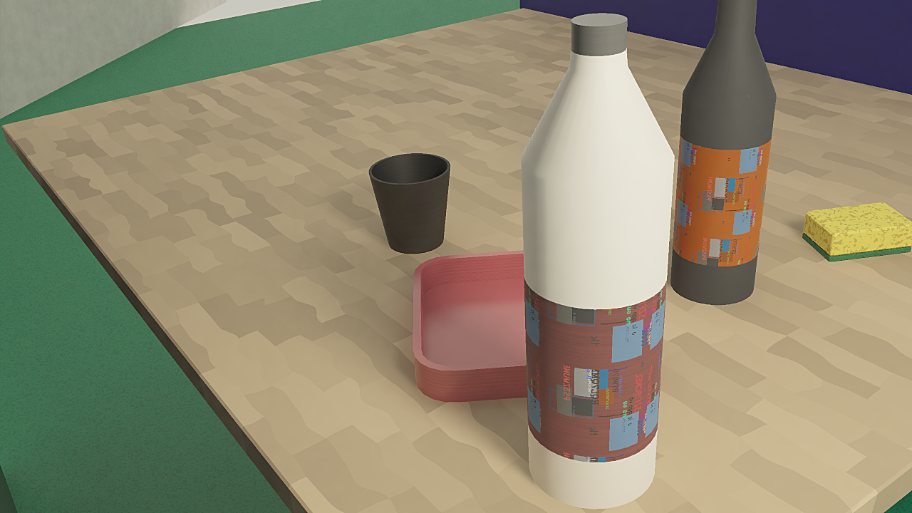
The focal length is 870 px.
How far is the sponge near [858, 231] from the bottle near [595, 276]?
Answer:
46.0 cm.
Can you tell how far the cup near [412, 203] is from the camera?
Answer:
87.4 cm.
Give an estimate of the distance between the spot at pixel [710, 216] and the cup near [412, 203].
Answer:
29.2 cm.
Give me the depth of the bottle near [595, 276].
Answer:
49.2 cm.
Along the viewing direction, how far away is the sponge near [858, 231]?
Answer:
83.3 cm.
